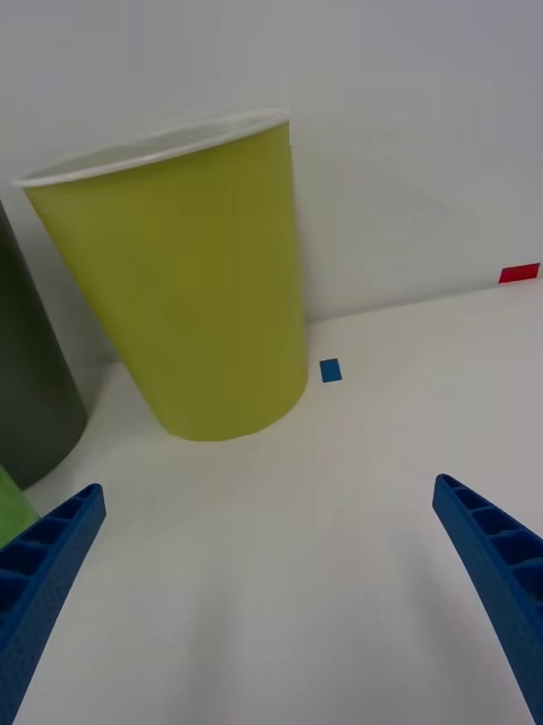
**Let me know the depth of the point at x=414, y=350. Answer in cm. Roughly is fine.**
I'd estimate 44 cm.

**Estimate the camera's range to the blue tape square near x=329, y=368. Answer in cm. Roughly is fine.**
Roughly 44 cm.

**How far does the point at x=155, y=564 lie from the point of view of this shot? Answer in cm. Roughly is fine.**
Looks like 29 cm.

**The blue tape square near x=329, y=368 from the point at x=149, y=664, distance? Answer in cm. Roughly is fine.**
roughly 28 cm

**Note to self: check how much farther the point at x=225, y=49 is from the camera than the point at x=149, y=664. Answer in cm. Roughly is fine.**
It's 14 cm deeper.

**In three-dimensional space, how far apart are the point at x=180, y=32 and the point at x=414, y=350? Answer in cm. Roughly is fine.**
It's about 35 cm.

